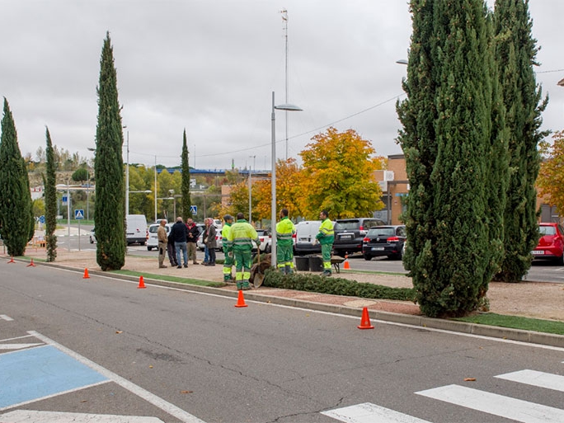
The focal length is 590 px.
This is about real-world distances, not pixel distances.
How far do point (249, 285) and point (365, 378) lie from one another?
929 centimetres

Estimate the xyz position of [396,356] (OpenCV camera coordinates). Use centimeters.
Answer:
(146, 185, 752)

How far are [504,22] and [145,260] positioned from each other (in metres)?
20.3

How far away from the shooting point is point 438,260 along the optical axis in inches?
373

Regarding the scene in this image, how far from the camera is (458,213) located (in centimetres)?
920

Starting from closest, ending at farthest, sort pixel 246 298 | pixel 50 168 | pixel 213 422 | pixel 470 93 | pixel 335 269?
pixel 213 422
pixel 470 93
pixel 246 298
pixel 335 269
pixel 50 168

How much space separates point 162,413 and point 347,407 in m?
1.70

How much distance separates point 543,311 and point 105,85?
19.6 m

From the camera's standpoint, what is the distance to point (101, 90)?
79.9ft

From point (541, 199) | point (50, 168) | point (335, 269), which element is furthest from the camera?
point (541, 199)

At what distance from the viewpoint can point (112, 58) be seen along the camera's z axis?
2456 centimetres

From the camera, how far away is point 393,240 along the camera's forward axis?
26508 millimetres

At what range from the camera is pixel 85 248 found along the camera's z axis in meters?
50.1

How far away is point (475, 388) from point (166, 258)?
26.7 metres

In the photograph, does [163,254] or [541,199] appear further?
[541,199]

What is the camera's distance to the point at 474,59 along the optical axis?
9290mm

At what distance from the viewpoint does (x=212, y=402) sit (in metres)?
5.73

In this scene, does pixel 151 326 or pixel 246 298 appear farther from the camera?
pixel 246 298

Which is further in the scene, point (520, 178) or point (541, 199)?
point (541, 199)

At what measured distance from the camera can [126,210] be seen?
4124 centimetres

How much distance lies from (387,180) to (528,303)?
120 ft

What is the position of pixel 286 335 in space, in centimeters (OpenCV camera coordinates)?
(7, 192, 918)

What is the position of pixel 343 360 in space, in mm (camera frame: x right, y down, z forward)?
(764, 1856, 7342)
